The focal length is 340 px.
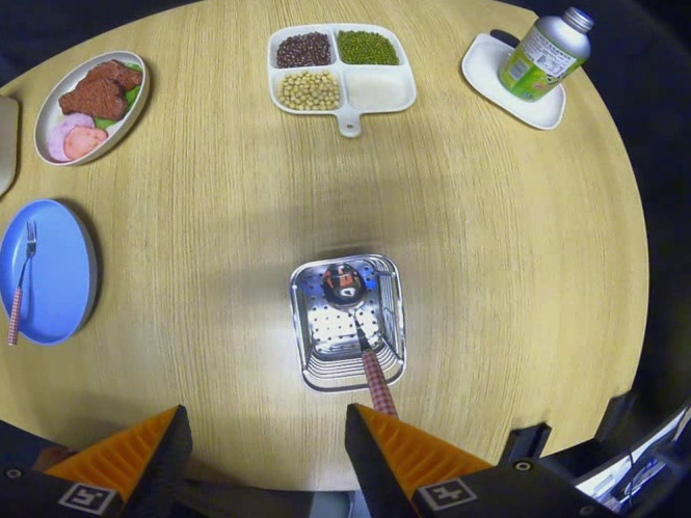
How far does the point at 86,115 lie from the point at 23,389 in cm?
50.5

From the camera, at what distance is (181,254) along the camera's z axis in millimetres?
321

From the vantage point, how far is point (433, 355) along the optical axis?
1.033 feet

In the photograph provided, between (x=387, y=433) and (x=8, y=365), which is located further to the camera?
(x=8, y=365)

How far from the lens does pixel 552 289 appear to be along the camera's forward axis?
0.318 m

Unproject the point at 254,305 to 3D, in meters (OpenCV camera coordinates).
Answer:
(-0.088, 0.052, 0.318)

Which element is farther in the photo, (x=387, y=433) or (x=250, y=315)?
(x=250, y=315)

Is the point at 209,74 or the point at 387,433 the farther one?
the point at 209,74

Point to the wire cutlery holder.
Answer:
[348, 322]

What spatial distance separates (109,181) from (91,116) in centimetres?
12.5

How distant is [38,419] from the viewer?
1.030ft

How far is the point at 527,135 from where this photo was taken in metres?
0.326

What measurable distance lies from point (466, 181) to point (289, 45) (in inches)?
10.53

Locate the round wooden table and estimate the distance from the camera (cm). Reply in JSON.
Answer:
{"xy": [239, 200], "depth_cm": 32.3}

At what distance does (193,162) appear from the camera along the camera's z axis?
32.7 centimetres

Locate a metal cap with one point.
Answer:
[578,20]

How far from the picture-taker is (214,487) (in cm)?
30.9

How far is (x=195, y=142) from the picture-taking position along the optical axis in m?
0.328

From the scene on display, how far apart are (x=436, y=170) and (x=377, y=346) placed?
0.661 ft

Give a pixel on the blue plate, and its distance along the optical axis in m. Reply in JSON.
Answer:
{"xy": [50, 270], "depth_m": 0.315}

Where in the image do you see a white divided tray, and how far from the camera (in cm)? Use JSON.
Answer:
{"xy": [343, 69], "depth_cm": 31.9}

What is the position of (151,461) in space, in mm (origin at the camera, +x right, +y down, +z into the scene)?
(-58, 76, 78)

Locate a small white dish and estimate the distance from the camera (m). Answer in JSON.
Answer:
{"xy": [489, 70], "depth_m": 0.325}
